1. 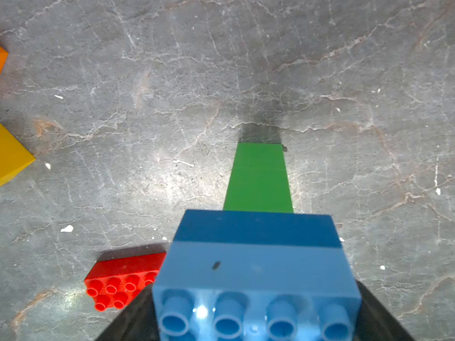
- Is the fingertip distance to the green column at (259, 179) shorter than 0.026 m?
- no
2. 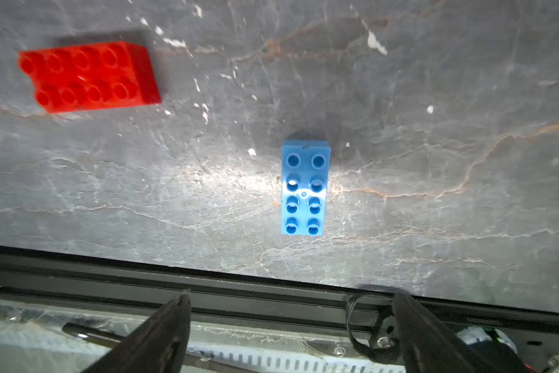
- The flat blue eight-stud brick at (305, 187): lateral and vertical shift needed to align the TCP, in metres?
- 0.007 m to the right, then 0.024 m up
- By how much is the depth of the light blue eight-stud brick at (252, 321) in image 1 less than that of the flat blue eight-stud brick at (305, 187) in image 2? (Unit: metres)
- 0.063 m
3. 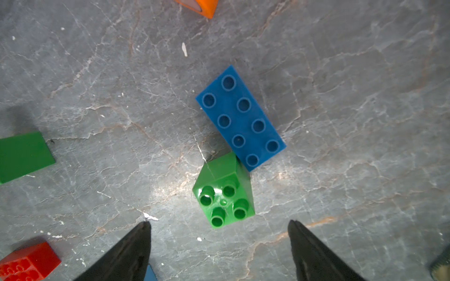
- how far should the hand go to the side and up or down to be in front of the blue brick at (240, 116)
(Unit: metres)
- 0.012 m to the right, then 0.054 m up
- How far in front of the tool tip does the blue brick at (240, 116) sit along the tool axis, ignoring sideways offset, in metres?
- about 0.038 m
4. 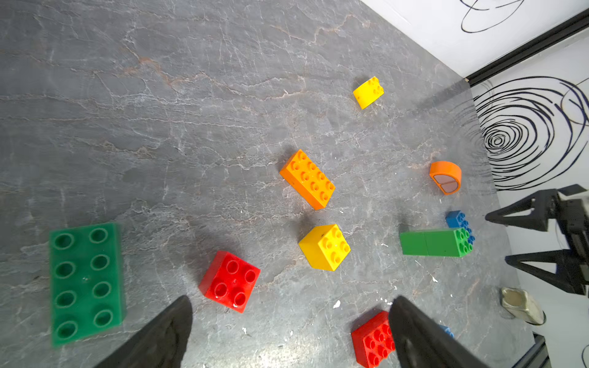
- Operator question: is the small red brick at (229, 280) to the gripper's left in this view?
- yes
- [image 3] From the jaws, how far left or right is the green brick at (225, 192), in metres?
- 0.002 m to the right
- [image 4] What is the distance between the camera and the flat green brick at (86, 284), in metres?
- about 0.127 m
